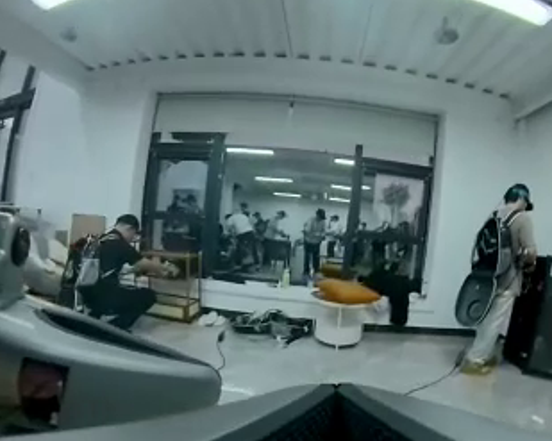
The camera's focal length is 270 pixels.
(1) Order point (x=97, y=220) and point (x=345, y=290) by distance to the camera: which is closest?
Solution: point (x=345, y=290)
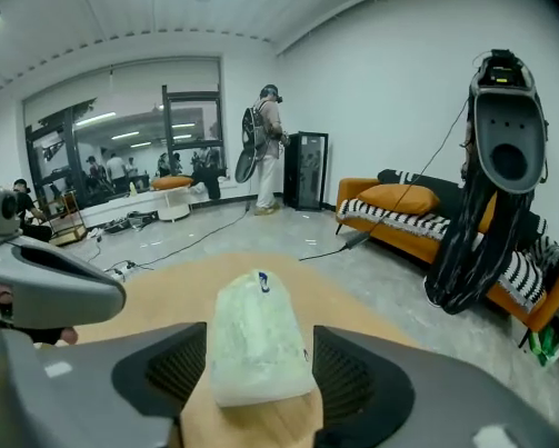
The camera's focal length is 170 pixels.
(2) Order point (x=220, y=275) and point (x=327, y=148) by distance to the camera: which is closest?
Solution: point (x=220, y=275)
